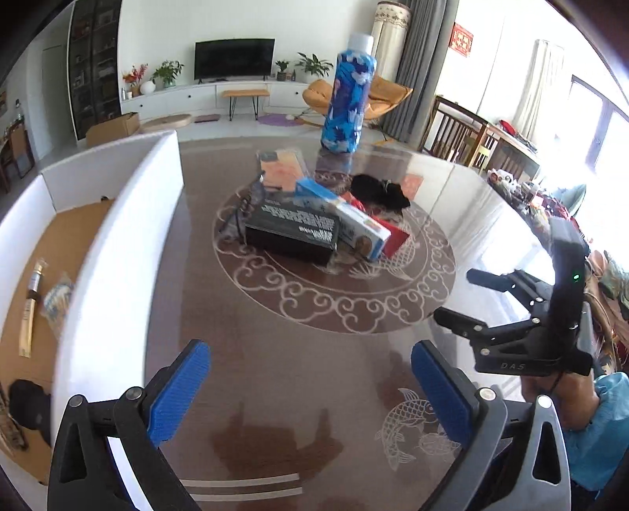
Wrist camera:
The z-distance from the camera to the surface at (148, 285) is 22 cm.
Measured in 3D, the distance from the surface at (385, 164) to the surface at (241, 207) is 39 cm.
Looking through the camera, the surface at (385, 164) is about 54 cm away.
Between the surface at (241, 207) and the surface at (443, 448), the object deeper in the scene is the surface at (241, 207).
Measured in 3D, the distance from the surface at (148, 285) to the surface at (284, 227) is 17 cm.
A straight line from the surface at (443, 448) to the surface at (377, 161) would be 59 cm long.
In camera coordinates, the surface at (284, 227) has a depth of 28 cm.
